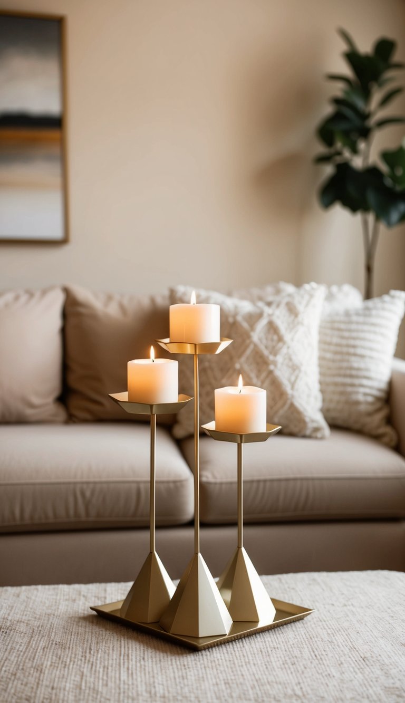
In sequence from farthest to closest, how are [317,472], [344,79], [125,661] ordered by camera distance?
[344,79] → [317,472] → [125,661]

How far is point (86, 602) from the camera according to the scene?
121 cm

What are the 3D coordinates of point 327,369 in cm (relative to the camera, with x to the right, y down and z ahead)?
(42, 6, 225)

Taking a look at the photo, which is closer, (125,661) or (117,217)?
(125,661)

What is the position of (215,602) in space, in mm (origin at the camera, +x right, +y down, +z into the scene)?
(20, 398, 1051)

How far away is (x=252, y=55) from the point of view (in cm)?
291

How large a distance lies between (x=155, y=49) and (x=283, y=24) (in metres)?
0.60

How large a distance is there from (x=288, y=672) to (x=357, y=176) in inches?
86.5

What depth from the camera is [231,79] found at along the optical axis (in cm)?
289

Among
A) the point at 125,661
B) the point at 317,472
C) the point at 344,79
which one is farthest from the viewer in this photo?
the point at 344,79

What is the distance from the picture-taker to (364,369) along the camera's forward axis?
220 cm

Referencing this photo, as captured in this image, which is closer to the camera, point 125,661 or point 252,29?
point 125,661

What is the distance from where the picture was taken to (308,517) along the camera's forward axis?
192 cm

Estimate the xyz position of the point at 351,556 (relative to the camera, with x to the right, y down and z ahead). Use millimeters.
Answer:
(433, 595, 1930)

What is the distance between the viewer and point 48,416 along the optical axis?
91.1 inches

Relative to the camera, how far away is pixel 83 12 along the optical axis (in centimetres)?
274

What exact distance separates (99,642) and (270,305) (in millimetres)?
1355

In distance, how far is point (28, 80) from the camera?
2695 mm

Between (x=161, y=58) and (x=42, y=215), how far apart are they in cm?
84

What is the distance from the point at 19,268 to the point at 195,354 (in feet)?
6.24

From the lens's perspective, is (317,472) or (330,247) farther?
(330,247)

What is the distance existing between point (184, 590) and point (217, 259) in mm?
2045

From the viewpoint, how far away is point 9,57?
267cm
